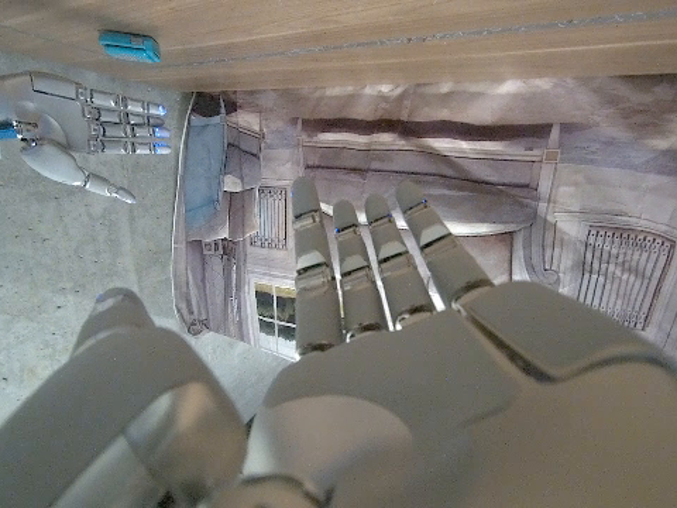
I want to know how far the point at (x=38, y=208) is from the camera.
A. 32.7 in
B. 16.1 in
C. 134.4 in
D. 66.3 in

A. 32.7 in

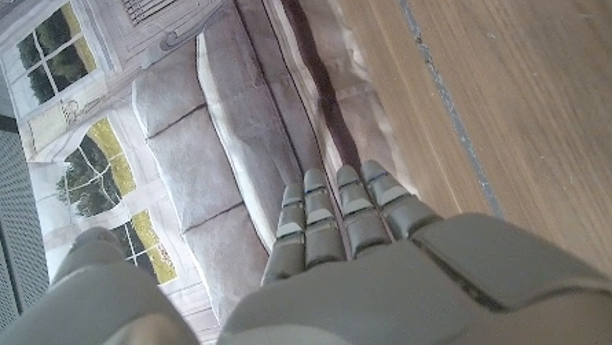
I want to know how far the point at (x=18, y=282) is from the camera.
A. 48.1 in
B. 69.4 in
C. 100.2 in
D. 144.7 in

A. 48.1 in

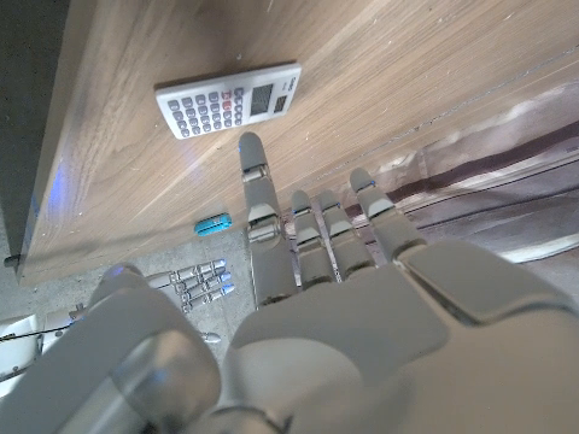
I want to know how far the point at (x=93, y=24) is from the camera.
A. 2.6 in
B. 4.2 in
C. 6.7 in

B. 4.2 in

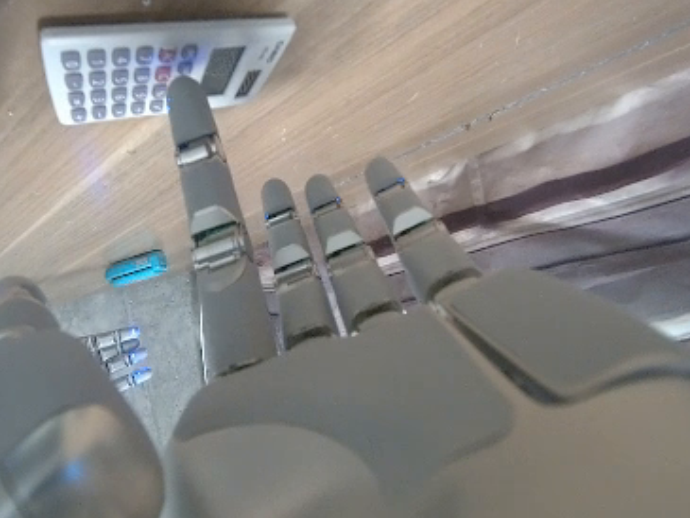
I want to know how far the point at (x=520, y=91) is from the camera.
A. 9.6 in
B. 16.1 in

B. 16.1 in

